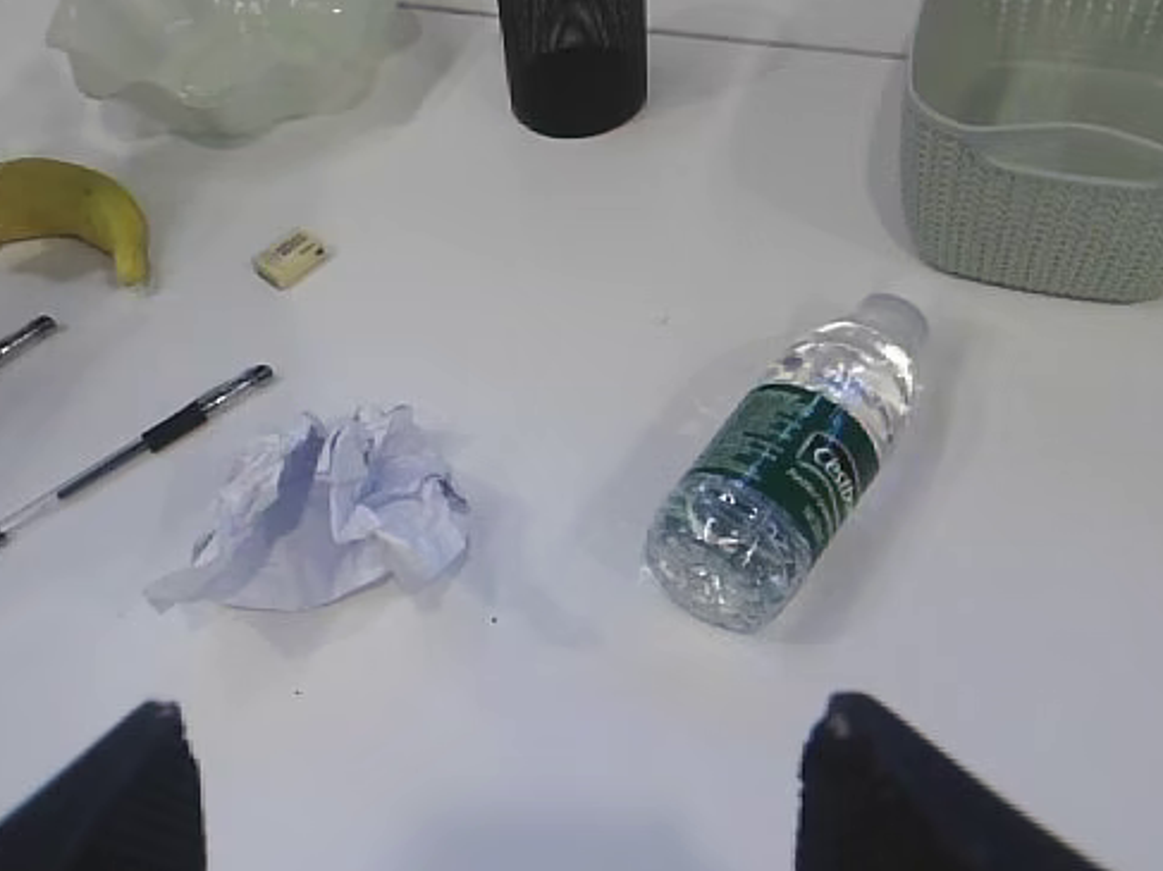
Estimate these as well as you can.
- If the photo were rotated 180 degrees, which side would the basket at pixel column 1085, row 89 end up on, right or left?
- left
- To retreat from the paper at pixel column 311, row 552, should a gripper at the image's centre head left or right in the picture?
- right
